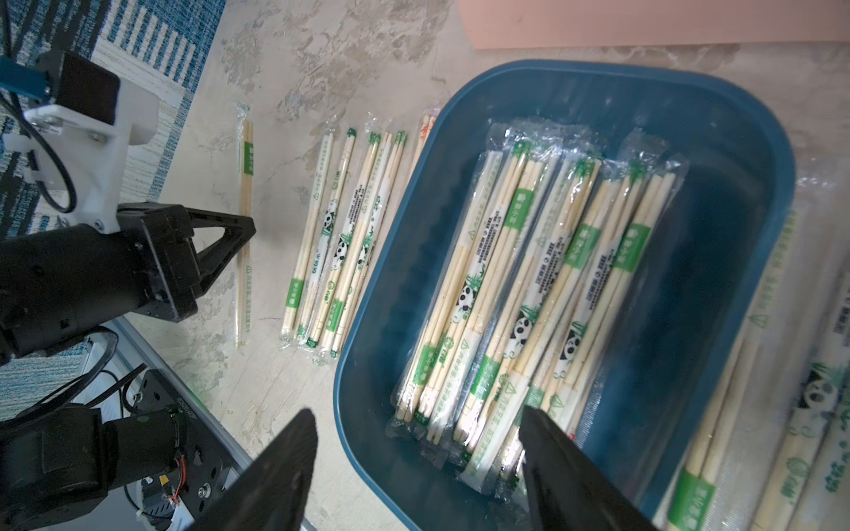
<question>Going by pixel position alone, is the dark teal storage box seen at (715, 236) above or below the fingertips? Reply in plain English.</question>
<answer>In the photo, the dark teal storage box seen at (715, 236) is above the fingertips.</answer>
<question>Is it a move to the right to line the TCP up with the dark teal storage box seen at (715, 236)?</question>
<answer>yes</answer>
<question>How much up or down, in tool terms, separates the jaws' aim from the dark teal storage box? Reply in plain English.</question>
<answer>For the arm to point straight at the dark teal storage box, its up/down shift in the gripper's own frame is 3 cm up.</answer>
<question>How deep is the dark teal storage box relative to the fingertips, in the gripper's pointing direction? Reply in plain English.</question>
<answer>The axial distance from the jaws to the dark teal storage box is 8 cm.</answer>
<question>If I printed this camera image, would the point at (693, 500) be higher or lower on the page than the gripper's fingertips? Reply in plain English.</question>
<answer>The point at (693, 500) is lower in the camera image.</answer>
